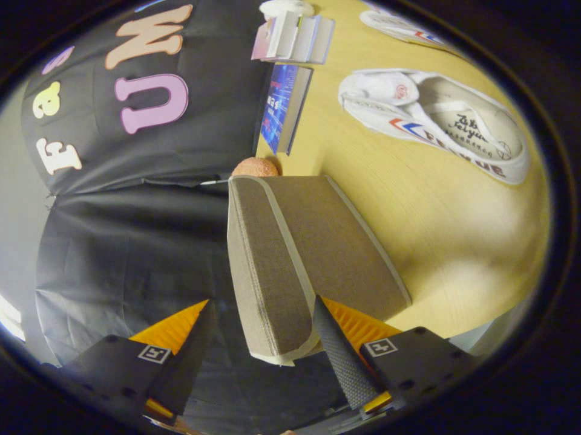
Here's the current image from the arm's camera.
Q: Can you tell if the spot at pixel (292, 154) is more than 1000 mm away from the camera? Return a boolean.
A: false
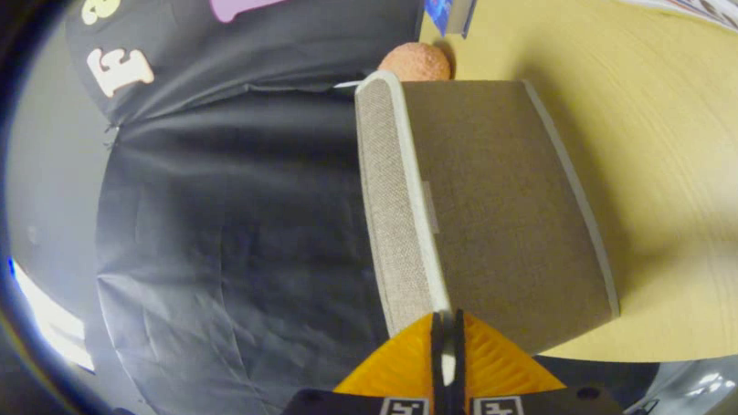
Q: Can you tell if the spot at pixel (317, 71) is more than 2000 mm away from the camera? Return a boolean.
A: false
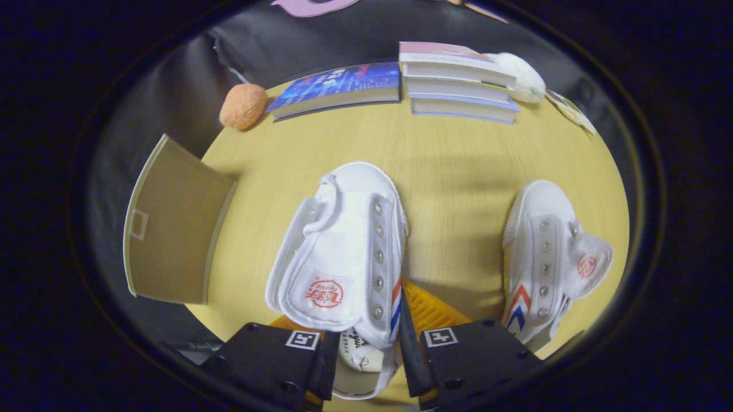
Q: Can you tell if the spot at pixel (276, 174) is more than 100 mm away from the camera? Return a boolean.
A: true
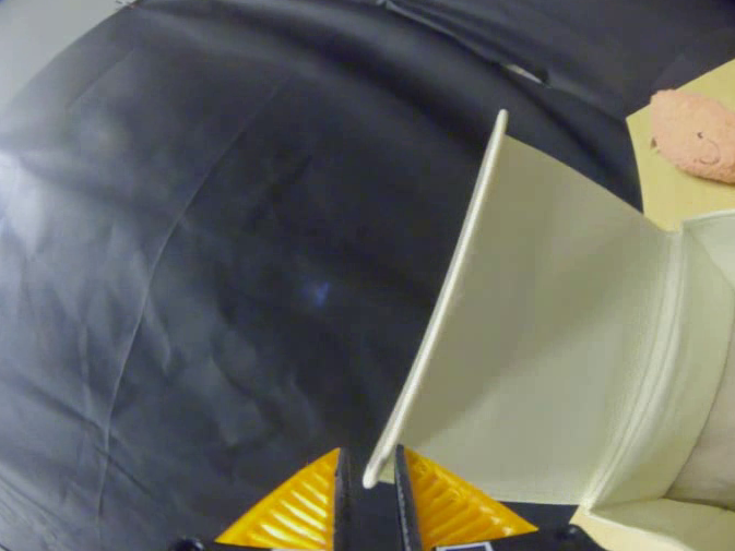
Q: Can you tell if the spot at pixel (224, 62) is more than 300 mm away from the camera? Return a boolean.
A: true
